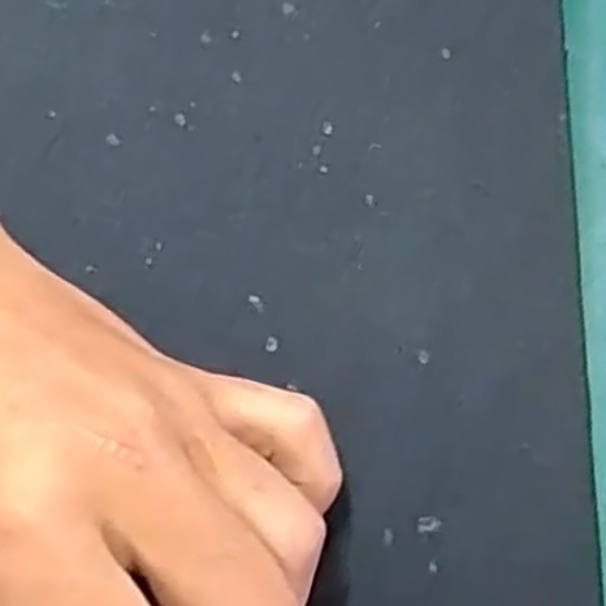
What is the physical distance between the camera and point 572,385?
0.807 ft

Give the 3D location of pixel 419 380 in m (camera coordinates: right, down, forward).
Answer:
(0.031, 0.020, 0.248)

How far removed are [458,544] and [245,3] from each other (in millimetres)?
177

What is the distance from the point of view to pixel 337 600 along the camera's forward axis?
0.23 metres

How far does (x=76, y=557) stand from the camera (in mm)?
176

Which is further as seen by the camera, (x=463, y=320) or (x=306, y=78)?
(x=306, y=78)

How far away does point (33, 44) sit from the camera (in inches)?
11.79

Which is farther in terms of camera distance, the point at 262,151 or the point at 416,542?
the point at 262,151

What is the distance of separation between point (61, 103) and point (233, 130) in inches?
2.15

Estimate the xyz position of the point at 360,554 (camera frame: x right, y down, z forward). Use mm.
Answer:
(14, 61, 236)

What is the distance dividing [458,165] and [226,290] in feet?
0.25

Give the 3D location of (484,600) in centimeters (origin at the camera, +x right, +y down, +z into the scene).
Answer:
(4.4, 7.0, 23.0)

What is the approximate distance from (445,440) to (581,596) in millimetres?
49

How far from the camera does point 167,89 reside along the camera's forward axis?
11.34 inches

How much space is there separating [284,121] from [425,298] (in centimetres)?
7.0

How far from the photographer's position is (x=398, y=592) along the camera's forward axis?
0.23m

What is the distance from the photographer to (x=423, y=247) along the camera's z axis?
0.26 metres

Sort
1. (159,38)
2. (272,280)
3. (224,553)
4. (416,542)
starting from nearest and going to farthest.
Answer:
(224,553), (416,542), (272,280), (159,38)

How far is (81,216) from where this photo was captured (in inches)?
10.82

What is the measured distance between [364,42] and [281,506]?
152mm

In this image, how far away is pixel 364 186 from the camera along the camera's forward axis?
27.2 centimetres

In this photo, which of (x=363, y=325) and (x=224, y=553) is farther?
(x=363, y=325)

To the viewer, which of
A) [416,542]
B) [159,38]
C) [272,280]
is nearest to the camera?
[416,542]
